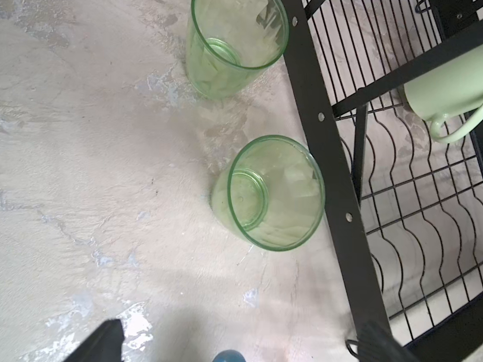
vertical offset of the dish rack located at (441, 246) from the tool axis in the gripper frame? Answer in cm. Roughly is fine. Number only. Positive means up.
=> -16
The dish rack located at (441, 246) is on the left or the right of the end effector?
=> right
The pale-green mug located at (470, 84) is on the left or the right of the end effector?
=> right
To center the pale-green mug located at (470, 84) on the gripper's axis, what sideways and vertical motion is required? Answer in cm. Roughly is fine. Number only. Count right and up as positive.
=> [25, 3]
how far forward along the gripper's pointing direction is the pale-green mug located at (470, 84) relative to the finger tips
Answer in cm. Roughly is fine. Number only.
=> 26
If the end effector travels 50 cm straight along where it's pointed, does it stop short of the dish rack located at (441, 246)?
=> no
